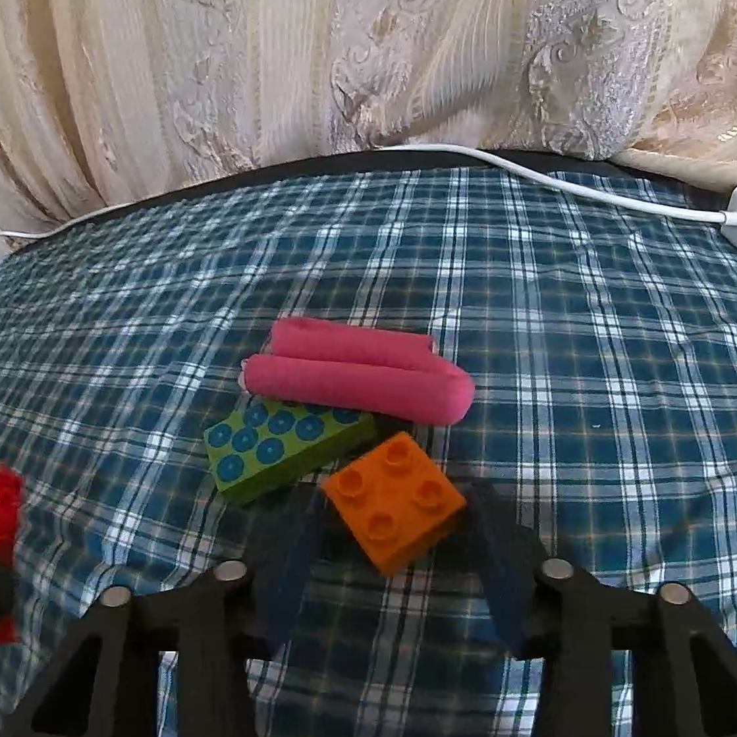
From the camera's viewpoint, the farther of the orange brick @ (394, 500) and the blue plaid cloth @ (658, 417) is the blue plaid cloth.
The orange brick @ (394, 500) is approximately 1.2 in in width.
In the real scene, the orange brick @ (394, 500) and the pink rolled cloth @ (358, 378) are separated by 1.7 in, point to point.
